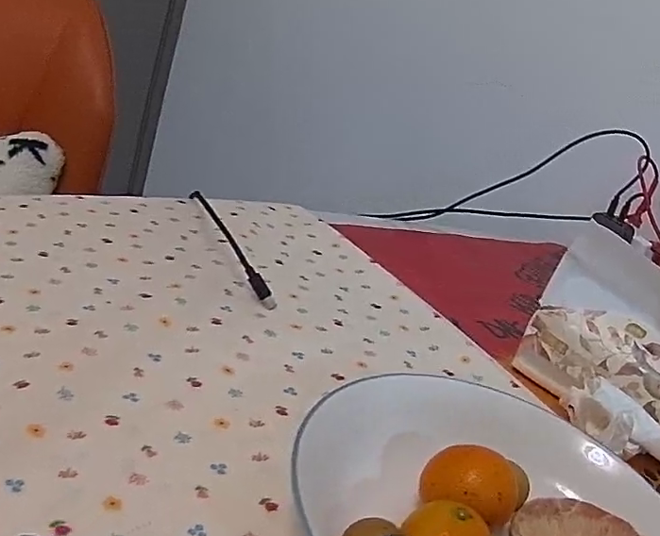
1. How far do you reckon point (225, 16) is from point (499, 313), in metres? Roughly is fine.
I get 1.28 metres.
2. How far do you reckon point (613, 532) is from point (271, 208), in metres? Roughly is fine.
I get 0.44 metres.
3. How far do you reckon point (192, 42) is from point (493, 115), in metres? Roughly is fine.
I get 0.95 metres.
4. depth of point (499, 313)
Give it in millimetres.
601 millimetres, roughly.
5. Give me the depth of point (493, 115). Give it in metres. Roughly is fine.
Looks like 1.09 metres.
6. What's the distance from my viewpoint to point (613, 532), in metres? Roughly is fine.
About 0.29 metres.
